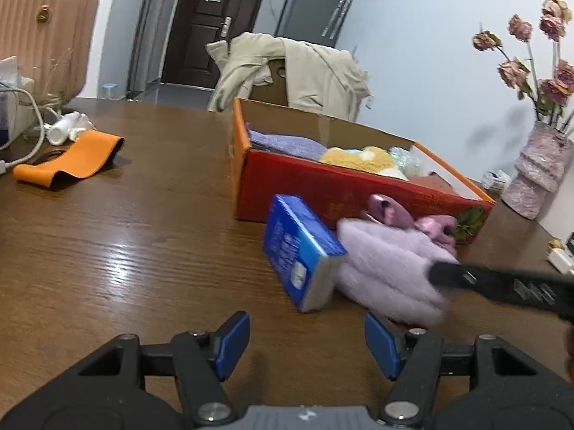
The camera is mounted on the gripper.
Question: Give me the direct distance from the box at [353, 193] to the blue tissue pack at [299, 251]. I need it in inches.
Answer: 4 inches

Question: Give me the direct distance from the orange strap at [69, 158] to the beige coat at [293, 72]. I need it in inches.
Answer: 36 inches

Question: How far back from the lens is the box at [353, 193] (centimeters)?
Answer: 29 centimeters

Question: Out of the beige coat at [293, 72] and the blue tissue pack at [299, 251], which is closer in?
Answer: the blue tissue pack

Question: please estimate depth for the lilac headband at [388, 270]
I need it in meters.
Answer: 0.22 meters

